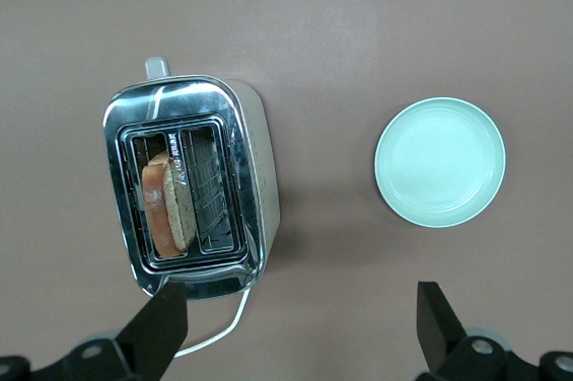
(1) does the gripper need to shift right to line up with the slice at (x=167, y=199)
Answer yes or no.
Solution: no
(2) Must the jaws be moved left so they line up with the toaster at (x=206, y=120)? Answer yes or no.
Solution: yes
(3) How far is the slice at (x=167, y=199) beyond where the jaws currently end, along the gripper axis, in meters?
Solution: 0.224
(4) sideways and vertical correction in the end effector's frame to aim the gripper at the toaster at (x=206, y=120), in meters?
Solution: left 0.119; up 0.063
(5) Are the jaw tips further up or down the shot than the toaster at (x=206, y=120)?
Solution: down
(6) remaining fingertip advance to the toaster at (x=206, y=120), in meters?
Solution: 0.258
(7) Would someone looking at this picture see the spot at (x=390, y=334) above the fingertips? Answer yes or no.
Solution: no
